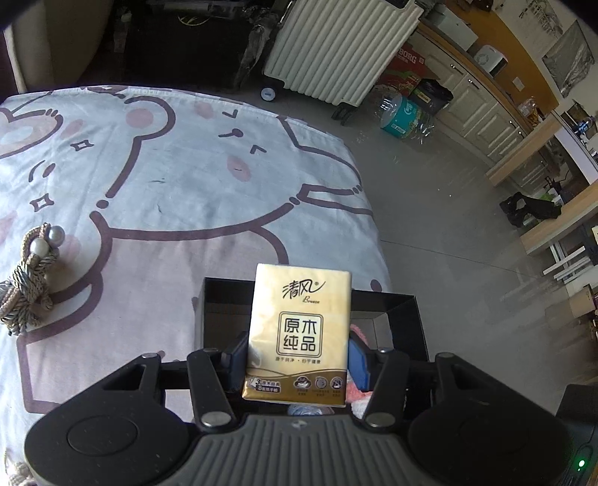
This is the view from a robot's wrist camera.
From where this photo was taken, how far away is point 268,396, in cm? I'd say 12.4 centimeters.
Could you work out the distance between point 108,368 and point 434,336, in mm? Straight line: 639 millimeters.
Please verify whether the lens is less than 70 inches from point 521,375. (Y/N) Y
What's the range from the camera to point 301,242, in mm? 316 millimeters or so.
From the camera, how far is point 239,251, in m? It's roughly 0.278 meters from the lens.
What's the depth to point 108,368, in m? Around 0.177 meters.
